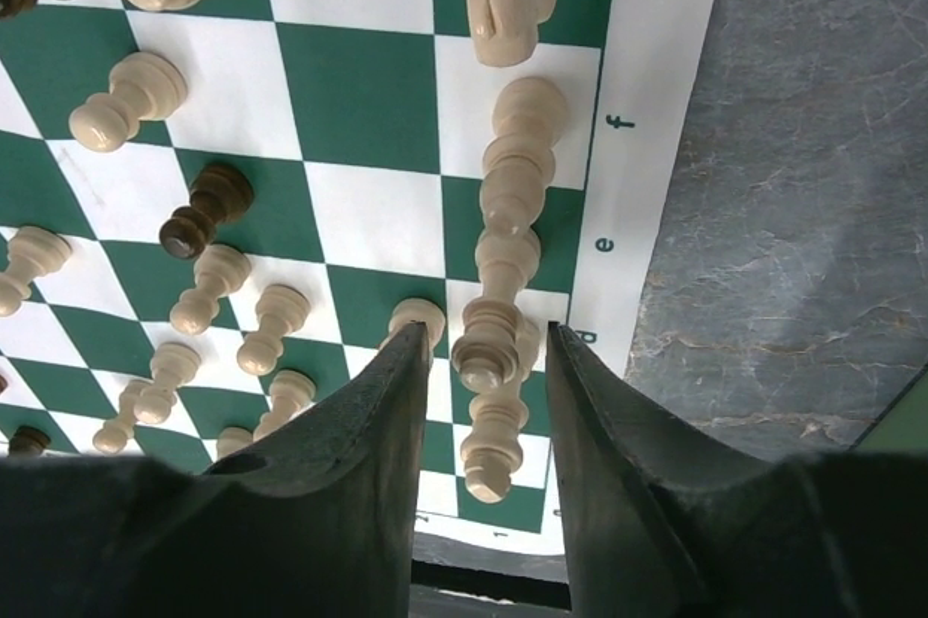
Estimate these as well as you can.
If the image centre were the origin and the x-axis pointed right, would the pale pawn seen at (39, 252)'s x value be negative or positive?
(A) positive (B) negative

(B) negative

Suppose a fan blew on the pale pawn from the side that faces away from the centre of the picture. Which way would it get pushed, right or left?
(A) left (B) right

(B) right

